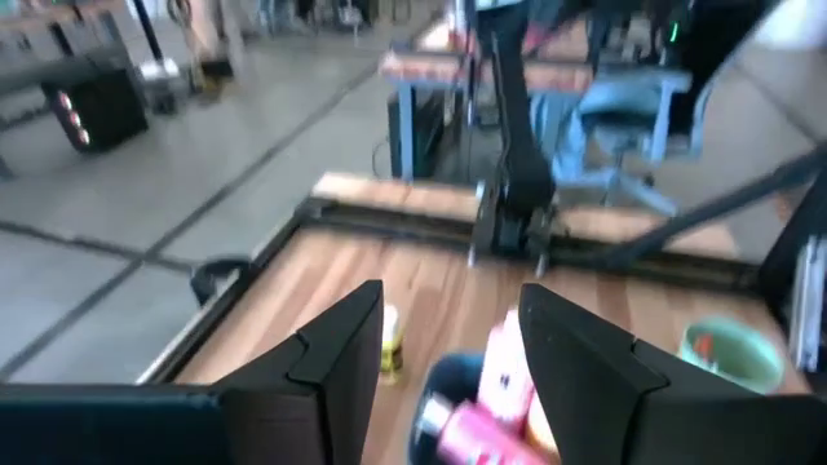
The distance from the fingertips to the small pink bottle seen at x=474, y=443 is 30 centimetres.
The straight-line distance between the gripper tips and the small yellow bottle seen at x=392, y=335 is 36 centimetres.
